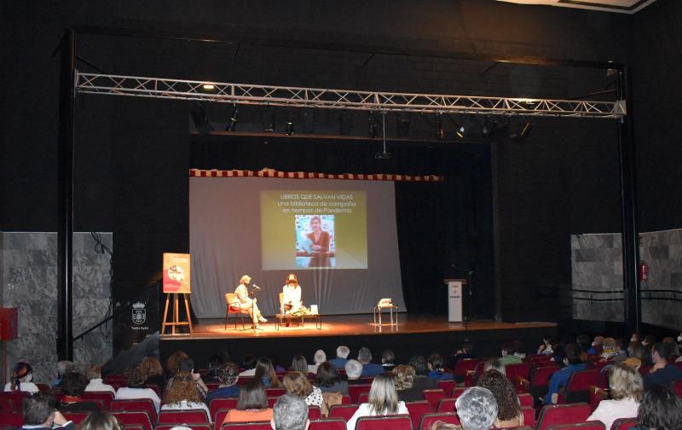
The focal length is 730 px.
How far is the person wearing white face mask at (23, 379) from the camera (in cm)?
625.8
